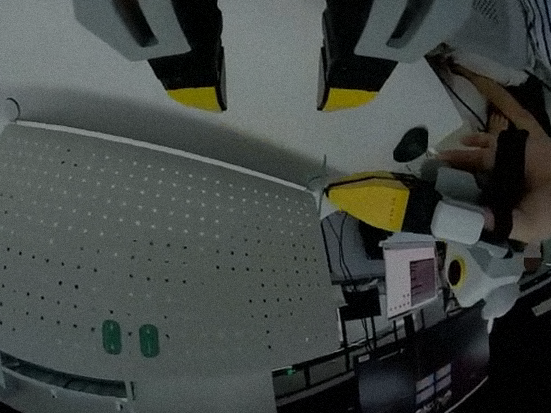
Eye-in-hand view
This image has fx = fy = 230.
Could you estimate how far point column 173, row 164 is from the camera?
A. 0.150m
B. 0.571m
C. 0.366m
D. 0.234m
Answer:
C
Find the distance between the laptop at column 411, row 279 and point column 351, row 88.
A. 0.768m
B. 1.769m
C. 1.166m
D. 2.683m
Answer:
A
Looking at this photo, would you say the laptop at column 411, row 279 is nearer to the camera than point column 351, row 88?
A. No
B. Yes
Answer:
A
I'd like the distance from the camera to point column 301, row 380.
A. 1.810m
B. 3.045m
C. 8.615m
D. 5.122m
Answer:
B
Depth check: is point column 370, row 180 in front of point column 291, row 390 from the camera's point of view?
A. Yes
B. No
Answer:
A
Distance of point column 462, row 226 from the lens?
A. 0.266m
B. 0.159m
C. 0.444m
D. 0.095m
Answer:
D
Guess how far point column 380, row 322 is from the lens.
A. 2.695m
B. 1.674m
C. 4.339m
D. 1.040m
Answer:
C
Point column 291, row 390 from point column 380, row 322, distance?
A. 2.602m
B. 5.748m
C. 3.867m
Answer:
A
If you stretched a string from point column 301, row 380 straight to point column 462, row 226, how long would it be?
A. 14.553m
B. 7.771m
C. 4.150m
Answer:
C
